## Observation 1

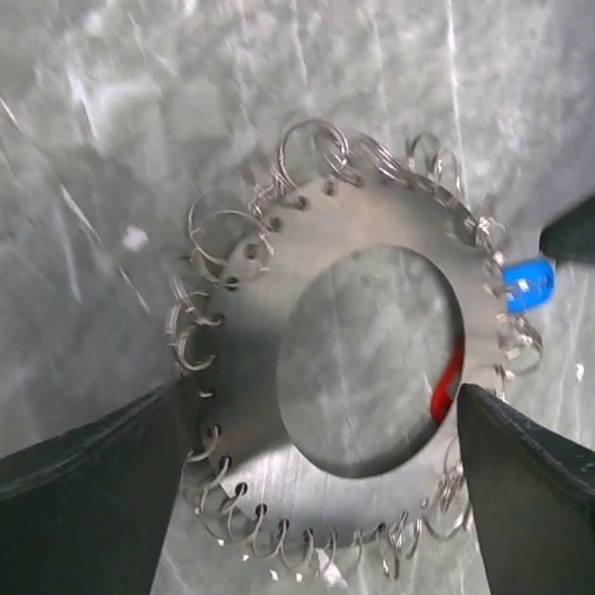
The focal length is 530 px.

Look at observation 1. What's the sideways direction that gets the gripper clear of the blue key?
Left
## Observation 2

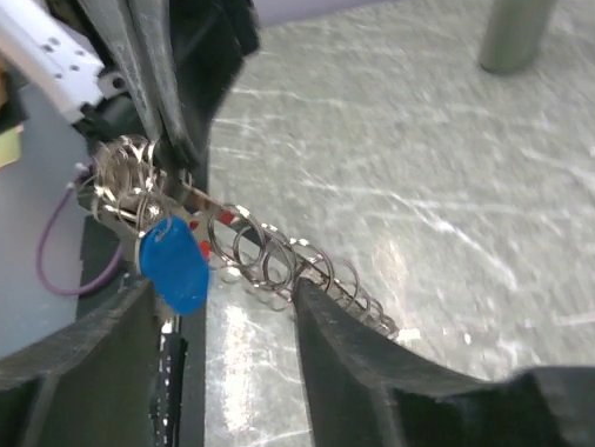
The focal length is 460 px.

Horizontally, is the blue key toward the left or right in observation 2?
Left
